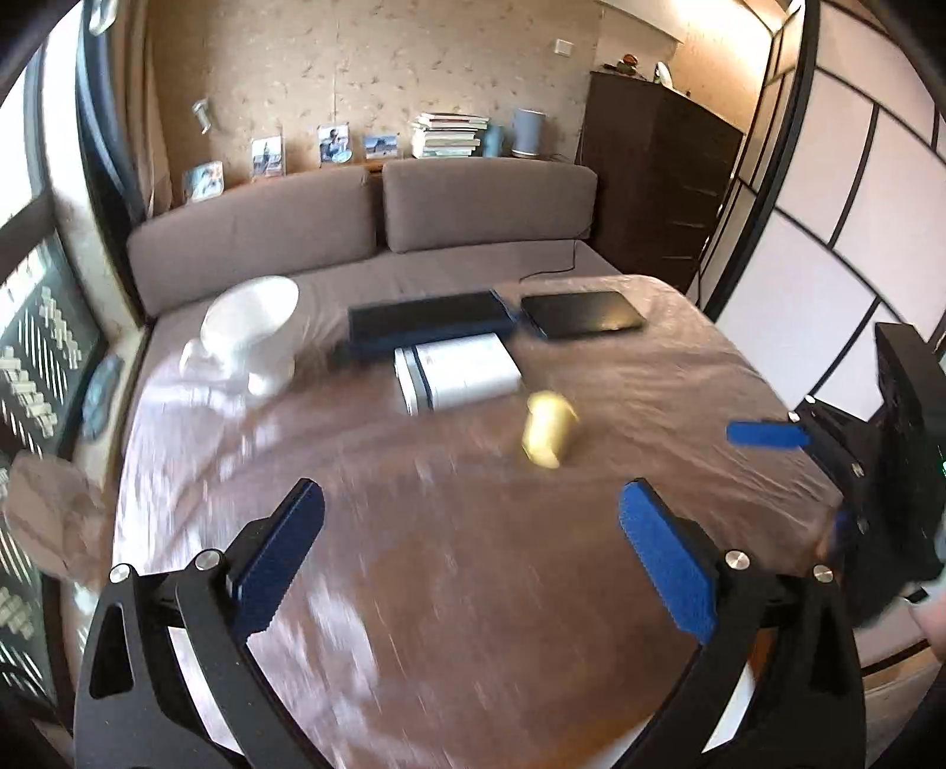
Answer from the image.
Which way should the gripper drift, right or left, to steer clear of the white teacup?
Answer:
right
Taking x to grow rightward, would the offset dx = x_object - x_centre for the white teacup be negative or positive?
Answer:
negative
